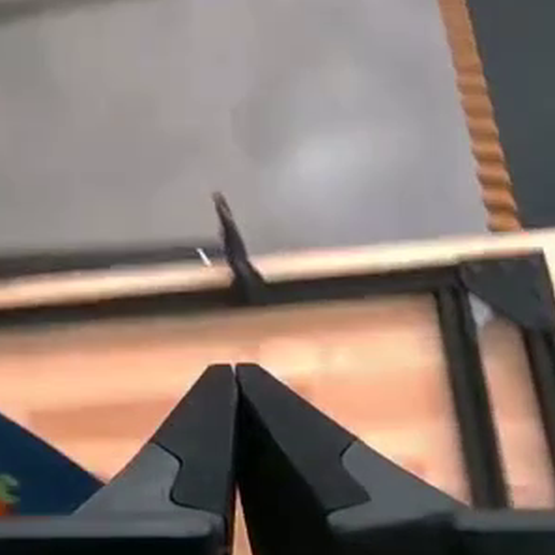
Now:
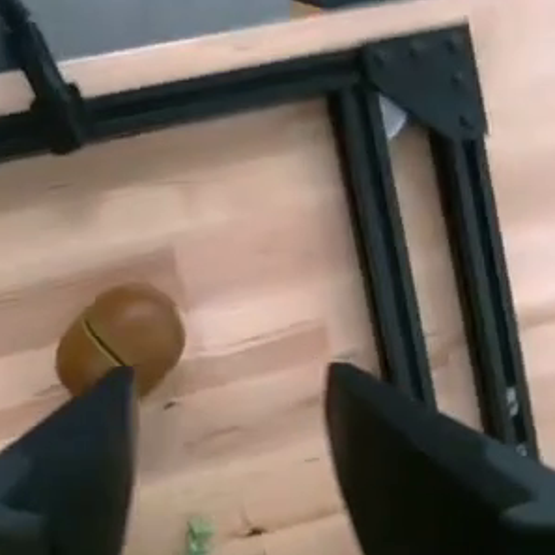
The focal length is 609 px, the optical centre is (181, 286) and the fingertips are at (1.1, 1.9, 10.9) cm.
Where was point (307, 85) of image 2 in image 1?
[415, 282]
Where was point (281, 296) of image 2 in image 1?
[391, 430]
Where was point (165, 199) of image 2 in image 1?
[310, 349]
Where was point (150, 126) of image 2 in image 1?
[303, 300]
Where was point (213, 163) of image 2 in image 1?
[349, 331]
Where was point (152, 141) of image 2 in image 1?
[305, 311]
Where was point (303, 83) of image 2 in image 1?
[413, 281]
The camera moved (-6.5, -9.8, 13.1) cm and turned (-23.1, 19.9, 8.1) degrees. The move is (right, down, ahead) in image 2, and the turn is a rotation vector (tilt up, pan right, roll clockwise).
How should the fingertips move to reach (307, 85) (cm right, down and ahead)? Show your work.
In image 1: (415, 282)
Lens distortion: small
With the camera's turn undone = (415, 282) rotated by (23.1, -19.9, -8.1) degrees = (181, 9)
Parallax in x = 181 - 307 = -126 px
Pixels from centre = 181 - 181 = 0 px
Depth = (focal length * move right - pixels from centre * move ahead) / parallax = (609 * (-6.5) - 0 * 13.1) / (-126) = (-3958.5 - 0) / (-126) = -3958.5 / (-126) = 31.4 cm
Right of the camera = (x - centre x) * depth / focal length = (307 - 181) * 31.4 / 609 = 6.5 cm
Down from the camera = (y - centre y) * depth / focal length = (85 - 286) * 31.4 / 609 = -10.4 cm
Offset = (right, down, depth) - fingertips = (6.5, -10.4, 31.4) - (1.1, 1.9, 10.9) = (5.4, -12.3, 20.5) cm
Is that point where the fingertips would close? no
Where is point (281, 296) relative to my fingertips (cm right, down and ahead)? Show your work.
In image 1: (391, 430)
Lens distortion: small
With the camera's turn undone = (391, 430) rotated by (23.1, -19.9, -8.1) degrees = (169, 164)
Parallax in y = 164 - 296 = -132 px
Pixels from centre = 164 - 286 = -122 px
Depth = (focal length * move down - pixels from centre * move ahead) / parallax = (609 * (-9.8) - (-122) * 13.1) / (-132) = (-5968.2 - (-1598.2)) / (-132) = -4370 / (-132) = 33.1 cm
Right of the camera = (x - centre x) * depth / focal length = (281 - 181) * 33.1 / 609 = 5.4 cm
Down from the camera = (y - centre y) * depth / focal length = (296 - 286) * 33.1 / 609 = 0.5 cm
Offset = (right, down, depth) - fingertips = (5.4, 0.5, 33.1) - (1.1, 1.9, 10.9) = (4.3, -1.4, 22.2) cm
Is that point where the fingertips would close? no
